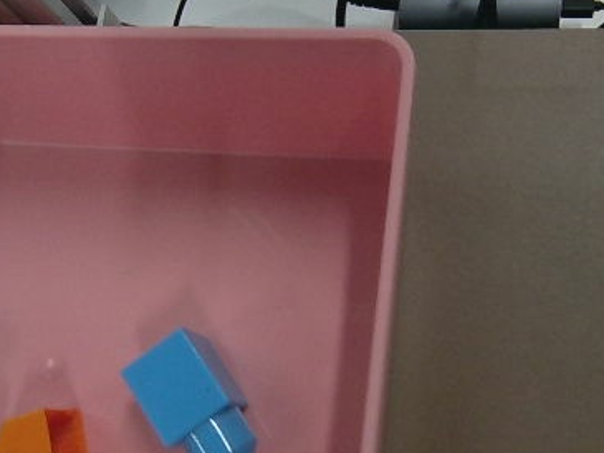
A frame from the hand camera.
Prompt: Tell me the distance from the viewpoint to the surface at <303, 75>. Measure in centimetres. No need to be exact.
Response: Depth: 29cm.

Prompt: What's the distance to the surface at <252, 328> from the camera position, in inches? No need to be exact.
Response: Estimated at 13in.

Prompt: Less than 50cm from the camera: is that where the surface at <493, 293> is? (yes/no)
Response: Yes

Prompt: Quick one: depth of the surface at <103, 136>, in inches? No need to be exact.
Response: Maybe 15in.

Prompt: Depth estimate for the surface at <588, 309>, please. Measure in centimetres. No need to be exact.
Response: About 32cm from the camera.

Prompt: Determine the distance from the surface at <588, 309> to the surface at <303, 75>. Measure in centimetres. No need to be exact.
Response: Close to 15cm.

